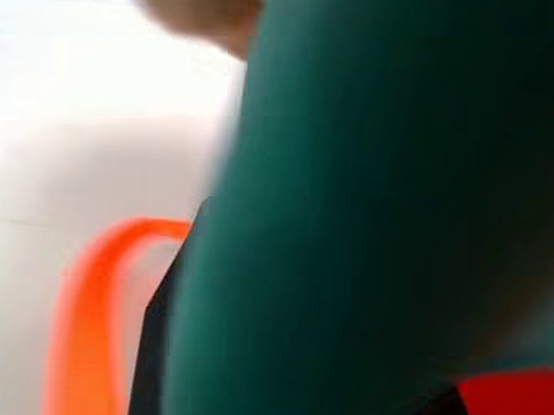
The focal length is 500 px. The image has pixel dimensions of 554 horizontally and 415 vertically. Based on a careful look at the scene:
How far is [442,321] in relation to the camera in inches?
2.78

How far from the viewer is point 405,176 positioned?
6.6 cm

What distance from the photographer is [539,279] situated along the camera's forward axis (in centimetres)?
7.5

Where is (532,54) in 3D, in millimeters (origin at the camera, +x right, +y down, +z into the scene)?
(32, -19, 64)

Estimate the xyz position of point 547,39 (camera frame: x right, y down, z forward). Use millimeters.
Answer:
(33, -21, 64)

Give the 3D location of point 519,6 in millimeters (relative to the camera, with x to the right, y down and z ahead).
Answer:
(30, -25, 63)

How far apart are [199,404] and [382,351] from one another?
0.93 inches

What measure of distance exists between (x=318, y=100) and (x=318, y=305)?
0.029 m

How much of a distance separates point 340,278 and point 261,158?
0.071ft

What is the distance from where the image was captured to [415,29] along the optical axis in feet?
0.213

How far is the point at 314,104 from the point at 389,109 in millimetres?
11

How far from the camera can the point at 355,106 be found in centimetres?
6.9

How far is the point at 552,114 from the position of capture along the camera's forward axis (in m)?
0.065

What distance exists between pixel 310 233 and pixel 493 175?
0.080 feet

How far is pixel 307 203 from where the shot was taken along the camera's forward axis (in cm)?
6.9

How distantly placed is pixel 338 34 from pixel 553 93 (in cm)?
2.8

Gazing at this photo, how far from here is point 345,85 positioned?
0.228 feet

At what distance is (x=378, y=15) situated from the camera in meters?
0.067
